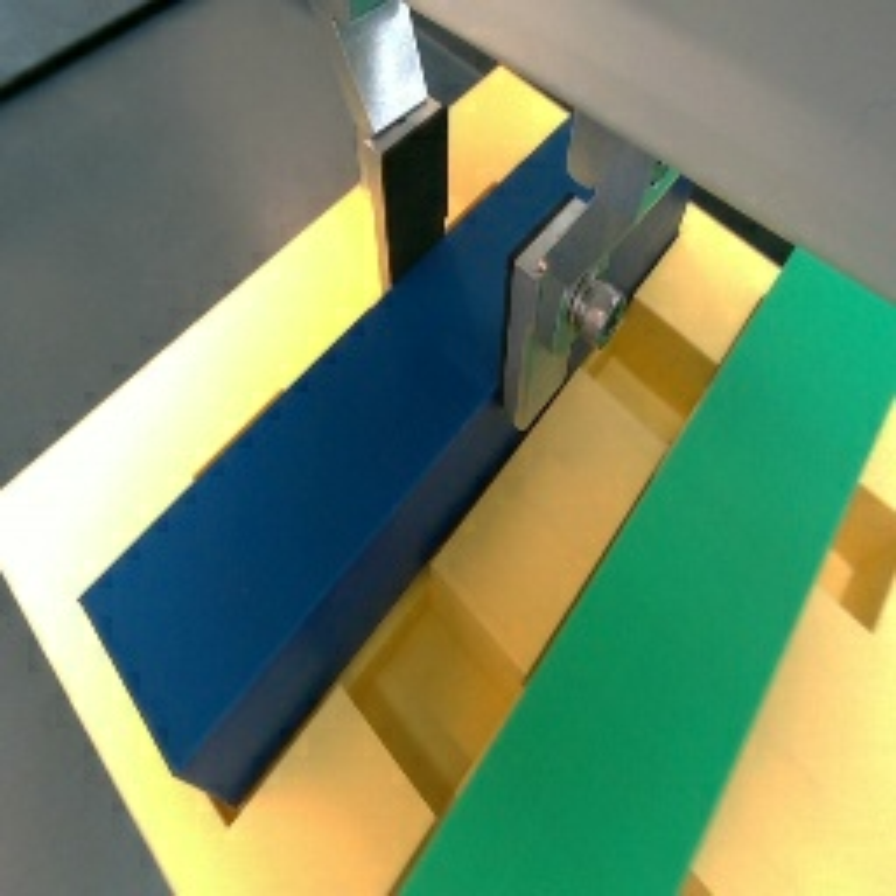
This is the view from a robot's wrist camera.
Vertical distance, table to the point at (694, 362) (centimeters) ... 4.7
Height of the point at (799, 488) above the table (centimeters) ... 8.0
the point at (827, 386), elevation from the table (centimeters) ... 8.0
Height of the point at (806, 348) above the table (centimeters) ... 8.0
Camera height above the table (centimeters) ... 19.0
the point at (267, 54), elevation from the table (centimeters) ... 0.0
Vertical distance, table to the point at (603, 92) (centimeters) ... 15.0
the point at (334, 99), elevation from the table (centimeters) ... 0.0
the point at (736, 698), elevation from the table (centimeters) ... 8.0
